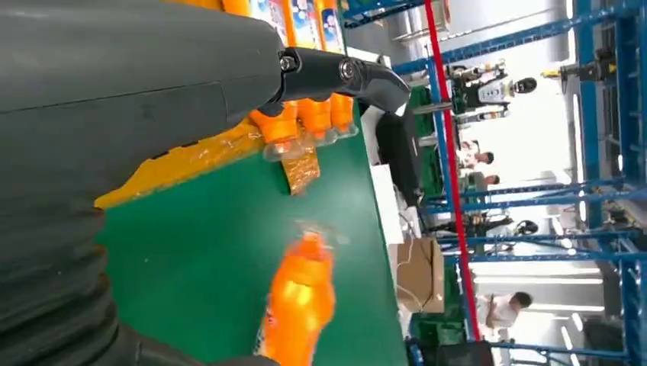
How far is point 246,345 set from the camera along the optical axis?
0.429m

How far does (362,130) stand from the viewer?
3.105 ft
